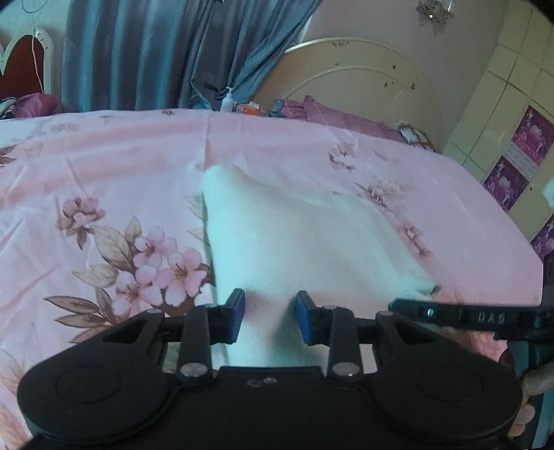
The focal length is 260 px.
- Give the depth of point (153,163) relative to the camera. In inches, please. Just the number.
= 10.7
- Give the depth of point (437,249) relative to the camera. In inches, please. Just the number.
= 12.9
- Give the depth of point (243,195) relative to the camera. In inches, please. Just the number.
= 8.9
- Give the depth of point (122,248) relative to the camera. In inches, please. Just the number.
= 7.3
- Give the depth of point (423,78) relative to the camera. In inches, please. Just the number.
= 59.1
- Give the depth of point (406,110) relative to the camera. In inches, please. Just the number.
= 66.8
